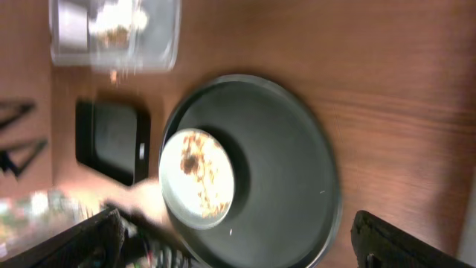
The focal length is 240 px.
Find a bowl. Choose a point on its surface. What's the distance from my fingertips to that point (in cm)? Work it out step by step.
Where the fingertips would meet: pixel (235, 222), depth ≈ 9.5 cm
Bowl: pixel (195, 170), depth ≈ 47.4 cm
Forward = object depth − fingertip depth = 47.4 − 9.5 = 37.9 cm
Right of the fingertips ≈ -7.8 cm
Down from the fingertips ≈ 3.7 cm
Straight-line distance = √(forward² + right² + down²) = √(37.9² + (-7.8)² + 3.7²) = 38.9 cm
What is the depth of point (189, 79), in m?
0.482
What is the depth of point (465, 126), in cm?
26.6
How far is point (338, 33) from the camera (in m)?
0.330
